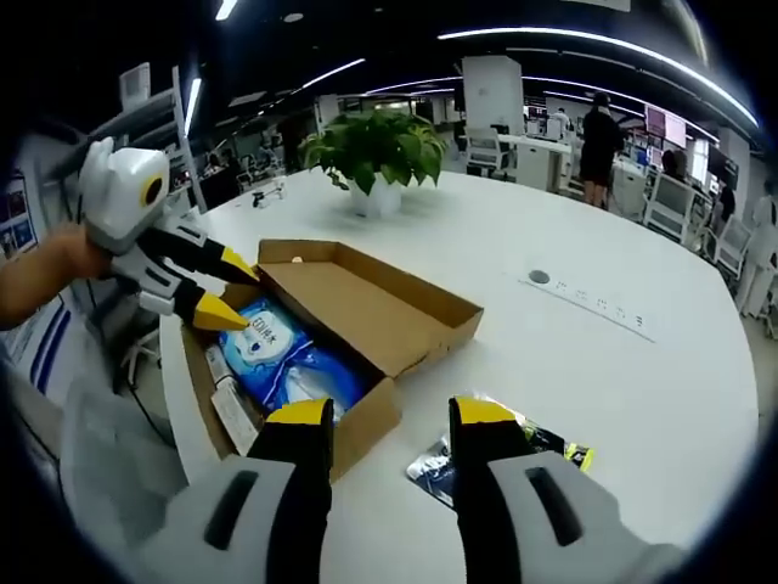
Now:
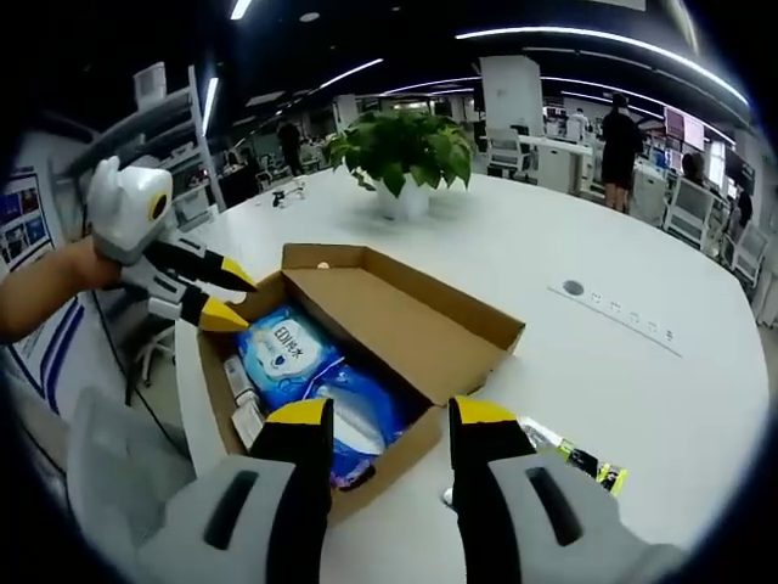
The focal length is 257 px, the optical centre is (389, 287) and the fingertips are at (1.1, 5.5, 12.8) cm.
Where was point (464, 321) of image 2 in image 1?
[425, 307]
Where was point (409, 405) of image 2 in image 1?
[367, 380]
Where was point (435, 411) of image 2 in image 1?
[388, 383]
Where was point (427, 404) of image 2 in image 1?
[381, 376]
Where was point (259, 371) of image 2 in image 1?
[237, 358]
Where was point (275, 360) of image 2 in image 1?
[251, 347]
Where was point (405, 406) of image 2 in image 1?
[364, 382]
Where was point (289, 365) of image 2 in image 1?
[264, 351]
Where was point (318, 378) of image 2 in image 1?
[289, 360]
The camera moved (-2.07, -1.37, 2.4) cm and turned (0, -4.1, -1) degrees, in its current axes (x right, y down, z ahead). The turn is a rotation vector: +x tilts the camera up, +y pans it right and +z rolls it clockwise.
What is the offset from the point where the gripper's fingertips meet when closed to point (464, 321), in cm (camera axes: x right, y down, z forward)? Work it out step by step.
Match in image 1: (425, 307)
Lens distortion: too large to triangulate
Estimated depth ≈ 31.3 cm
Right of the camera ≈ 9.5 cm
Down from the camera ≈ 4.3 cm
Offset = (right, down, depth) − fingertips = (9.5, 4.3, 31.3) − (1.1, 5.5, 12.8) = (8.4, -1.2, 18.5) cm
Would the fingertips close on that exact spot? no
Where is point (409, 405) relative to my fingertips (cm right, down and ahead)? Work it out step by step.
Match in image 1: (367, 380)
Lens distortion: too large to triangulate
Estimated depth ≈ 19.4 cm
Right of the camera ≈ 1.6 cm
Down from the camera ≈ 9.7 cm
Offset = (right, down, depth) − fingertips = (1.6, 9.7, 19.4) − (1.1, 5.5, 12.8) = (0.5, 4.2, 6.6) cm
Would the fingertips close on that exact spot? no
